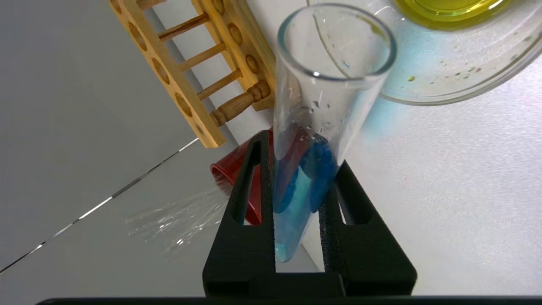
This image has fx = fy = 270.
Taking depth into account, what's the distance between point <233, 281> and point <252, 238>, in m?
0.014 m

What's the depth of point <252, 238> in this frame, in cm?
7.8 cm

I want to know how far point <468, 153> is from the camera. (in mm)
155 mm

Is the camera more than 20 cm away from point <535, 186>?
No

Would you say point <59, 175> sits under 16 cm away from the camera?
No

